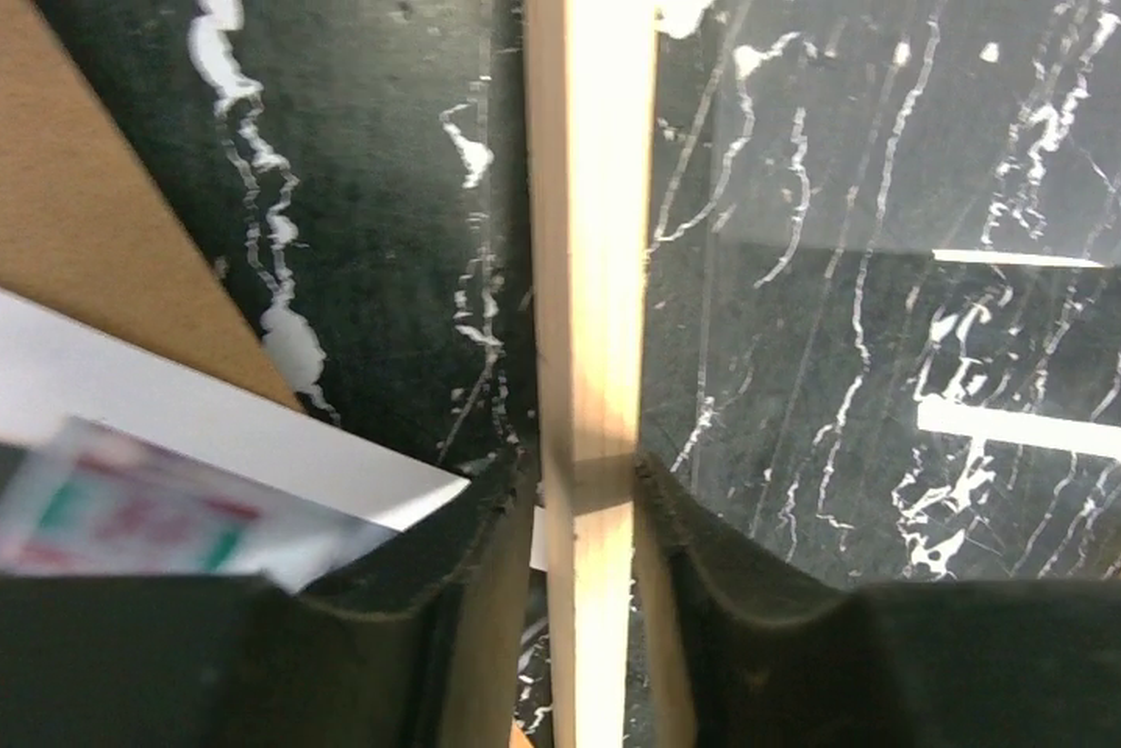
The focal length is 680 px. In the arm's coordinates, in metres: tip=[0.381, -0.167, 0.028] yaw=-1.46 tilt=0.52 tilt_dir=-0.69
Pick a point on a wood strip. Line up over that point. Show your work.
Wood strip: pixel (587, 33)
Spot straight below the gripper: (581, 460)
Error right in the image: about 0.000 m
Error up in the image: about 0.084 m
Image right, in the arm's axes = (cos(yaw), sin(yaw)) = (cos(-1.46), sin(-1.46)) = (0.111, -0.994)
Image up, in the arm's axes = (-sin(yaw), cos(yaw)) = (0.994, 0.111)
Move = error right * image right + error up * image up = 0.000 * (0.111, -0.994) + 0.084 * (0.994, 0.111) = (0.083, 0.009) m
Goal = tip + move = (0.381, -0.167) + (0.083, 0.009) = (0.464, -0.158) m
Length of the move = sqrt(0.083^2 + 0.009^2) = 0.083 m
Lined up before the move (within 0.02 m)? 0.083 >= 0.02, so no
